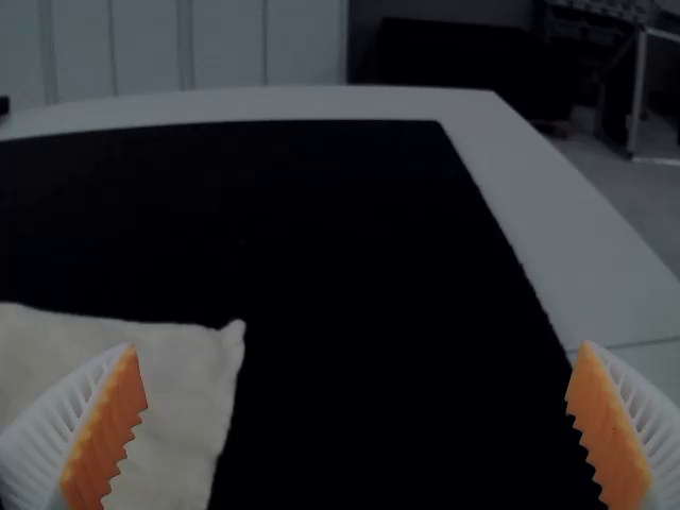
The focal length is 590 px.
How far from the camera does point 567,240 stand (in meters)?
0.593

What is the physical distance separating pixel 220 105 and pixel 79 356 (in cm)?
67.6

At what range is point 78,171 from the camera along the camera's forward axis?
685mm

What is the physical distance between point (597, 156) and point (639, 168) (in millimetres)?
268

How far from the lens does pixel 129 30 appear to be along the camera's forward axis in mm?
3194

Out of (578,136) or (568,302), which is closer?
(568,302)

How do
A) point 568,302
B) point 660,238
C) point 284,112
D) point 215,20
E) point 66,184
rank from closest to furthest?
point 568,302, point 66,184, point 284,112, point 660,238, point 215,20

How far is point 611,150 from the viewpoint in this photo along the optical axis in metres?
3.158

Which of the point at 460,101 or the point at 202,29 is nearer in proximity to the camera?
the point at 460,101

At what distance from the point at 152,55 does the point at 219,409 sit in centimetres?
348.6

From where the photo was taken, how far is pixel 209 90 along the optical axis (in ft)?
3.455

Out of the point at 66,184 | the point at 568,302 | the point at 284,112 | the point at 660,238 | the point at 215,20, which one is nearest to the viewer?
the point at 568,302

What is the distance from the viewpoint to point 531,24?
148.23 inches

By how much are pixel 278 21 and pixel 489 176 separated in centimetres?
293.8

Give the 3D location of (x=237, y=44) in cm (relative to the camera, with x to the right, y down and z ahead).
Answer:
(-67.7, -136.3, 332.5)

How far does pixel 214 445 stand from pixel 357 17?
3.849 m

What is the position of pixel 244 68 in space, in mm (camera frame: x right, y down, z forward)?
(-639, -1226, 3424)

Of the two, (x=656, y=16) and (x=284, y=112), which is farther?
(x=656, y=16)

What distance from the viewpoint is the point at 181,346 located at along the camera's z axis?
15.96 inches

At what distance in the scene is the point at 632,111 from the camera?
273.7 centimetres

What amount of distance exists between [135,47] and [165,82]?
0.328 m

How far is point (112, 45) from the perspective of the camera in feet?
10.624

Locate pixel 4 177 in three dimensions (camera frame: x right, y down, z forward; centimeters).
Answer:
(-47.8, -12.3, 67.5)
